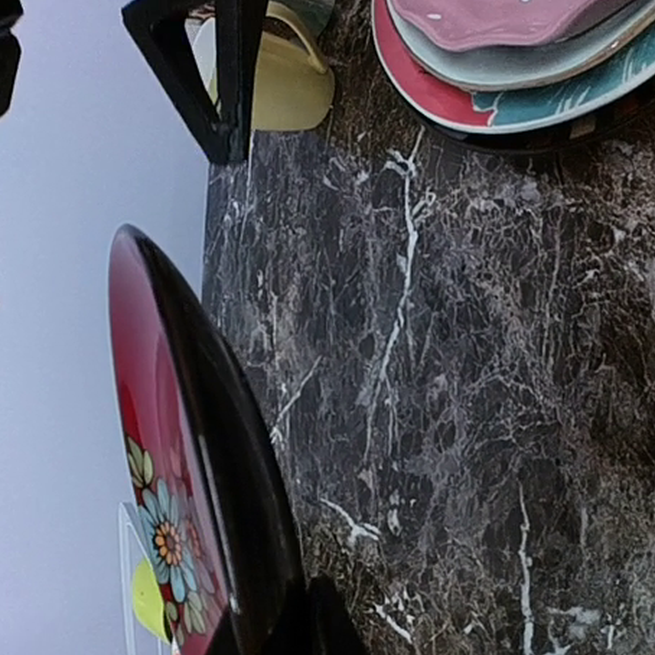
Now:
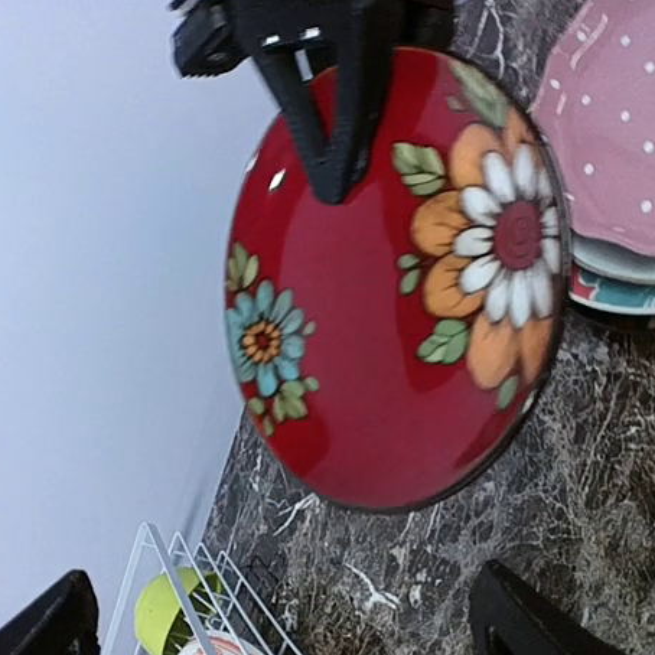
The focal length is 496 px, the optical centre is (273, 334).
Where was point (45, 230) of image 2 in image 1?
out of view
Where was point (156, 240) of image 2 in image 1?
[64, 213]
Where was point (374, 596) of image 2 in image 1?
[355, 529]
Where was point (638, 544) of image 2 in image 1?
[630, 418]
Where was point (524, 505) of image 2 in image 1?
[483, 395]
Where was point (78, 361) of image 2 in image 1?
[21, 358]
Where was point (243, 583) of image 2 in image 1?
hidden
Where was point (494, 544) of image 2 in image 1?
[461, 448]
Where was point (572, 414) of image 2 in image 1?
[512, 273]
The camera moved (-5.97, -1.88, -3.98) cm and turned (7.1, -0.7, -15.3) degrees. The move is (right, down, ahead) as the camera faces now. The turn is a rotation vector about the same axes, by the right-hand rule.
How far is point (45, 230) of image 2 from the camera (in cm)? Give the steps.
Match in image 1: out of view, so can't triangulate
Estimated depth ≈ 56.2 cm
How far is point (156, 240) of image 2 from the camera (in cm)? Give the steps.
Match in image 1: (64, 213)
Lens distortion: too large to triangulate
Estimated depth ≈ 62.3 cm
